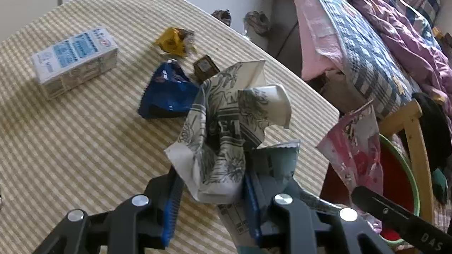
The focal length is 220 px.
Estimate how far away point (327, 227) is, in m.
0.064
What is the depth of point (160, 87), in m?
0.248
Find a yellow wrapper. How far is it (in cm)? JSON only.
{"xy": [173, 42], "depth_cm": 30.3}
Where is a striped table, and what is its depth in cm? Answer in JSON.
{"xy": [72, 130], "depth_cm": 21.7}
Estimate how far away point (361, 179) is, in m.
0.160
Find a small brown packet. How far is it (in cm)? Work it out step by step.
Pixel: (205, 67)
Endpoints: (194, 75), (214, 62)
Size in pixels = sqrt((214 - 194)**2 + (75 - 62)**2) = 24 px
True size ~ 3.0 cm
Distance = focal length * true size / size in pixels = 220 * 3.0 / 24 = 27.5 cm
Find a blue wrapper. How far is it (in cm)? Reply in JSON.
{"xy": [166, 94], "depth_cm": 24.9}
